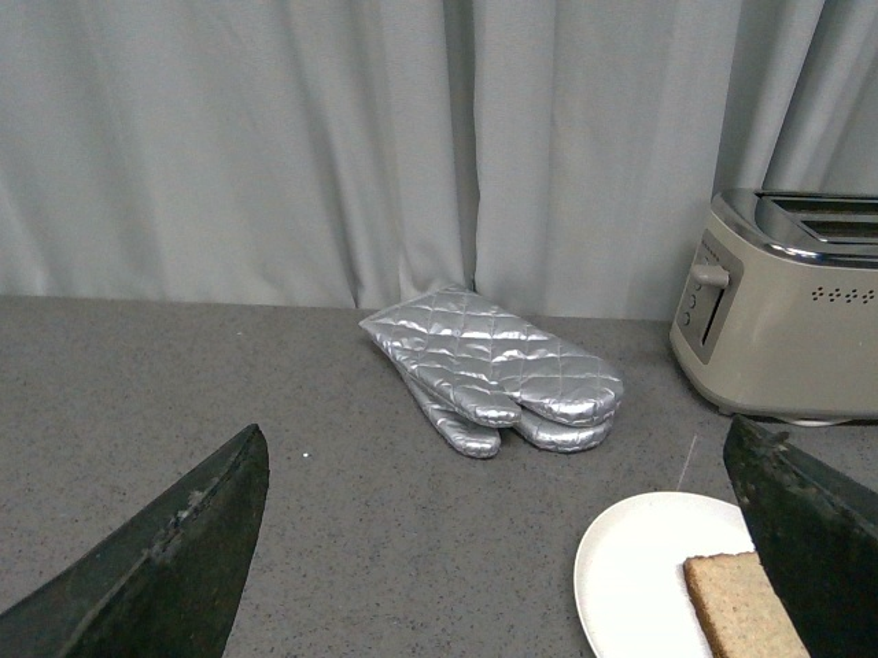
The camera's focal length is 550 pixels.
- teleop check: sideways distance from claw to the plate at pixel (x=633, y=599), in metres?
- right 0.123 m
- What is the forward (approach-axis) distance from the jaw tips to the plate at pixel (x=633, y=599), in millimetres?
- about 153 mm
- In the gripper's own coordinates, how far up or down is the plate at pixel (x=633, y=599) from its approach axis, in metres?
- down 0.275 m
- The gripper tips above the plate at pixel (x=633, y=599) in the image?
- yes
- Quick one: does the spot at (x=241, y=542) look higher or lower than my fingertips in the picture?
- lower
